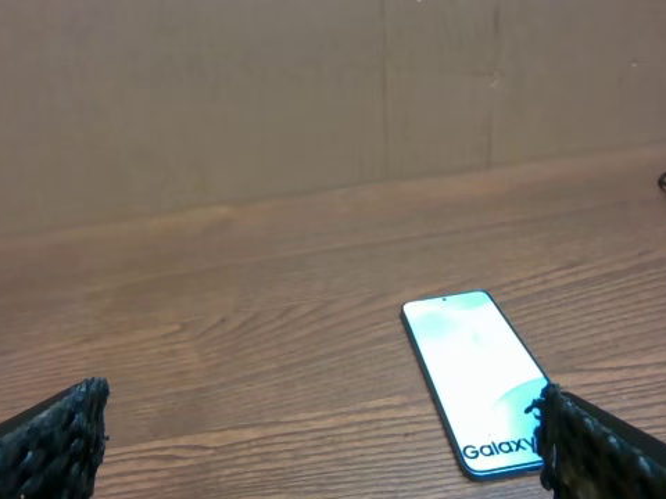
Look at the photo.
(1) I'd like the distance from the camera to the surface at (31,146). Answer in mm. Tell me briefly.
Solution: In camera coordinates, the surface at (31,146) has a depth of 554 millimeters.
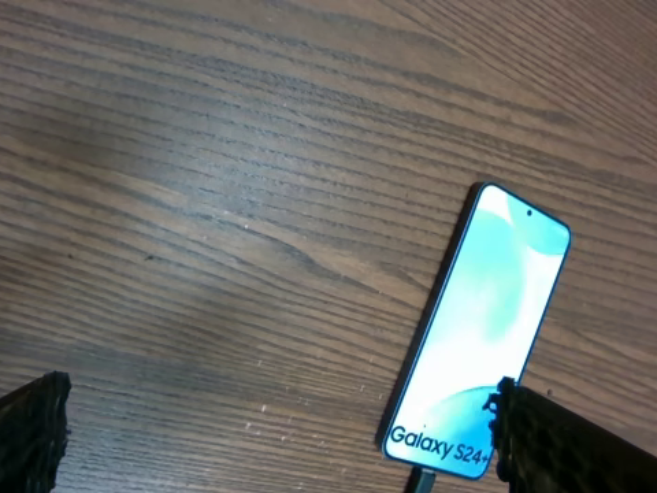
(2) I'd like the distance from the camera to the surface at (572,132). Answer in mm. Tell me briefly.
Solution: In camera coordinates, the surface at (572,132) has a depth of 283 millimeters.
